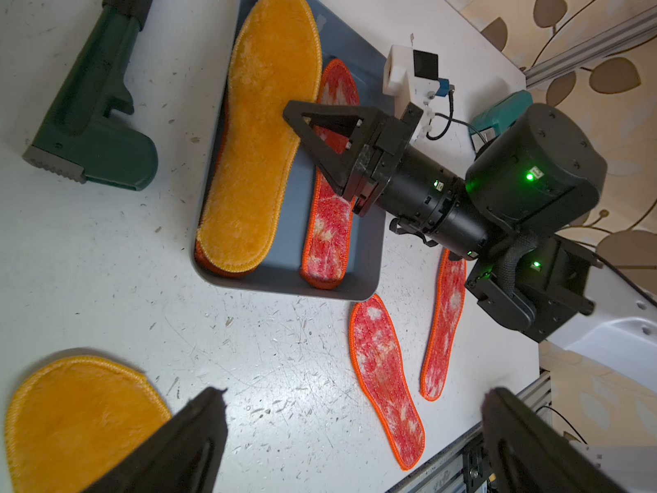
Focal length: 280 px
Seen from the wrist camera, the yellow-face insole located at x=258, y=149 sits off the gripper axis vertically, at 0.05 m up.
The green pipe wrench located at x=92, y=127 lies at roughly 0.18 m from the camera.
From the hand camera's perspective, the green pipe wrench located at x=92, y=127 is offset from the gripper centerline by 0.07 m up.
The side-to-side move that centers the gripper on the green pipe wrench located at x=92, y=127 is 0.18 m left.
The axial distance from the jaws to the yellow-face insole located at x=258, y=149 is 0.18 m.
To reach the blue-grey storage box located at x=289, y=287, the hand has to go left.
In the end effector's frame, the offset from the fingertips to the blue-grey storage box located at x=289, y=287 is 0.07 m left, 0.07 m down and 0.17 m forward.
